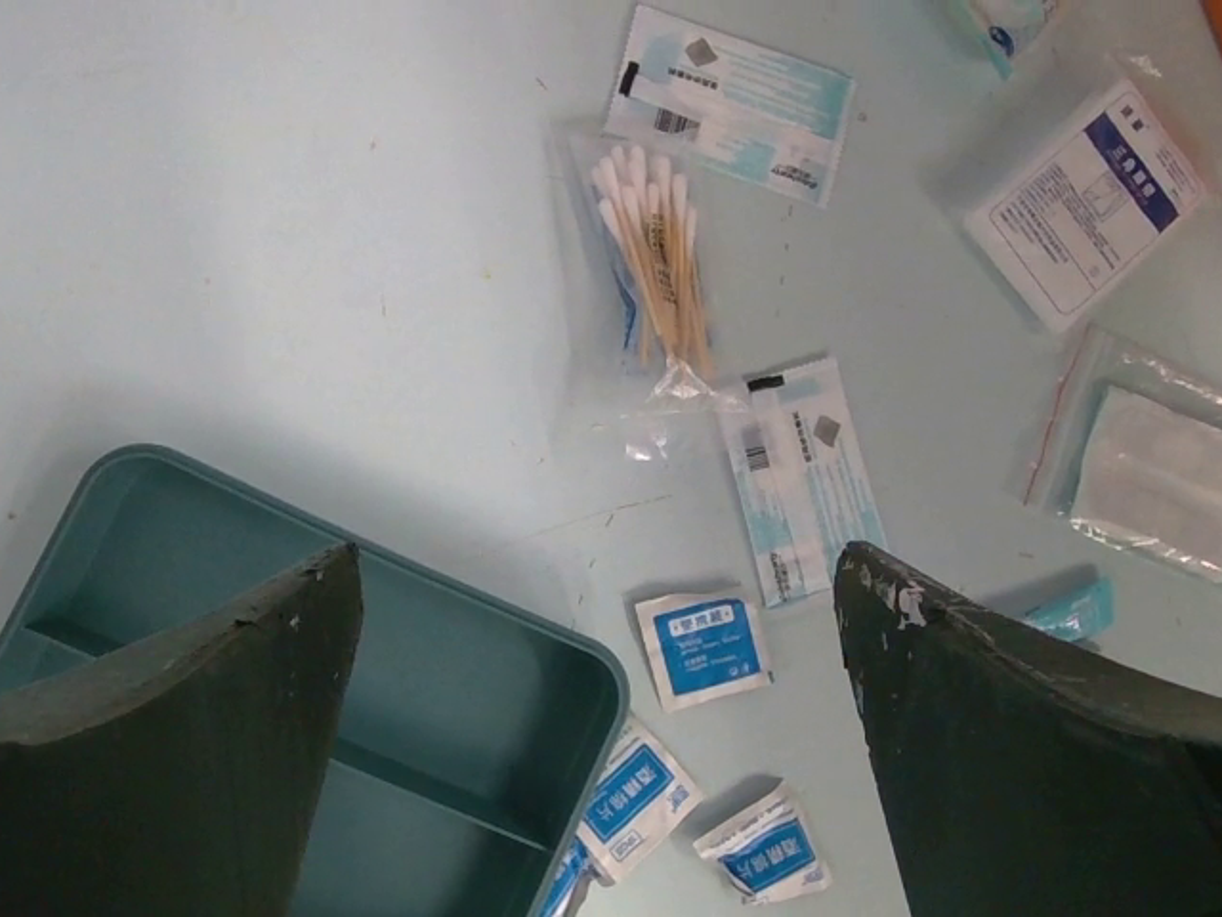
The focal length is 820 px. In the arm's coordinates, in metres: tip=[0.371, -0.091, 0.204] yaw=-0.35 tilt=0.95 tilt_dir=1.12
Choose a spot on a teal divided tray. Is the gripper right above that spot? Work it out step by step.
Teal divided tray: at (482, 717)
Spot straight below the gripper: (535, 540)
Offset right in the picture ~ -0.021 m
Offset up in the picture ~ -0.071 m
Picture right, in the arm's axes = (cos(yaw), sin(yaw)) = (cos(-0.35), sin(-0.35)) = (0.939, -0.343)
Picture up, in the arm's axes = (-sin(yaw), cos(yaw)) = (0.343, 0.939)
Move = offset right * picture right + offset up * picture up = -0.021 * (0.939, -0.343) + (-0.071) * (0.343, 0.939) = (-0.044, -0.059) m
Target = tip + move = (0.371, -0.091) + (-0.044, -0.059) = (0.327, -0.150) m
Distance to move = sqrt((-0.044)**2 + (-0.059)**2) = 0.074 m
Lined up (within 0.02 m)? 0.074 >= 0.02, so no
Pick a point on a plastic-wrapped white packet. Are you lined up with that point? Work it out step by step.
Plastic-wrapped white packet: at (646, 797)
Spot straight below the gripper: (535, 540)
Offset right in the picture ~ 0.046 m
Offset up in the picture ~ -0.106 m
Picture right, in the arm's axes = (cos(yaw), sin(yaw)) = (cos(-0.35), sin(-0.35)) = (0.939, -0.343)
Picture up, in the arm's axes = (-sin(yaw), cos(yaw)) = (0.343, 0.939)
Move = offset right * picture right + offset up * picture up = 0.046 * (0.939, -0.343) + (-0.106) * (0.343, 0.939) = (0.007, -0.115) m
Target = tip + move = (0.371, -0.091) + (0.007, -0.115) = (0.378, -0.206) m
Distance to move = sqrt(0.007**2 + (-0.115)**2) = 0.115 m
Lined up (within 0.02 m)? 0.115 >= 0.02, so no
